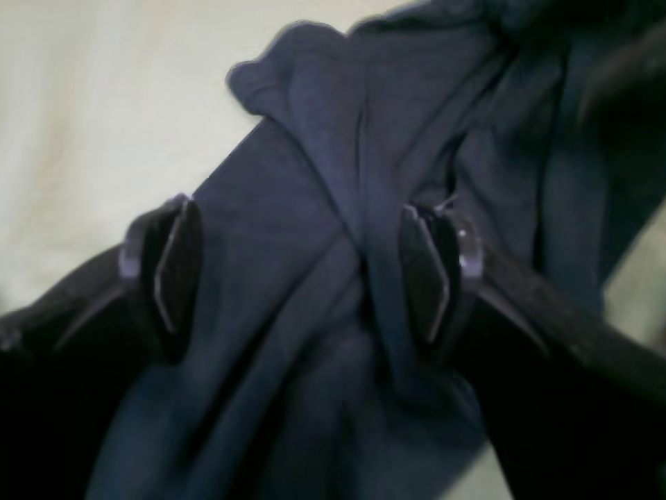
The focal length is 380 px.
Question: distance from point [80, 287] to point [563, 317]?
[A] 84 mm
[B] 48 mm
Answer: [A]

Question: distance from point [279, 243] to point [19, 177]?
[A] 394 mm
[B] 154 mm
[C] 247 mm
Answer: [B]

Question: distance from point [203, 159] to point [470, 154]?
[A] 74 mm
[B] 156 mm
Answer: [B]

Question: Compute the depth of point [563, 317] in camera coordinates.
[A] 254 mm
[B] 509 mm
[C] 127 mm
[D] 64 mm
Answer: [D]

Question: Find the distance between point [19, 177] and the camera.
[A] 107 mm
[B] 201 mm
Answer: [B]

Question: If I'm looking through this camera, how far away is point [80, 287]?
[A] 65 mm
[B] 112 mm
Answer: [A]

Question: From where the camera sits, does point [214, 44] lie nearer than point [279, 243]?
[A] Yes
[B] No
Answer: [B]

